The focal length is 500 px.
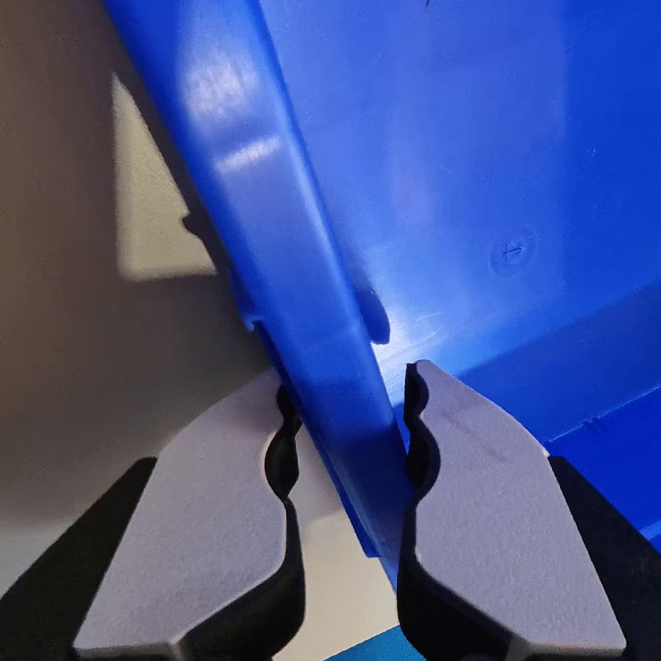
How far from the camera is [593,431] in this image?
0.668 feet

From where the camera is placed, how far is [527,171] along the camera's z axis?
0.466 feet

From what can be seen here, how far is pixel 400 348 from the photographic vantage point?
156 mm

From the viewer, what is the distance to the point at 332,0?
0.365 feet

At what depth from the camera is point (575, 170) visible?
0.147 meters

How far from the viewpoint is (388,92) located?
0.402 feet

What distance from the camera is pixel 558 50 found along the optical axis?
0.130m

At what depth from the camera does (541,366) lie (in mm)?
180

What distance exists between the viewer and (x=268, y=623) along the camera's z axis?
0.066 m
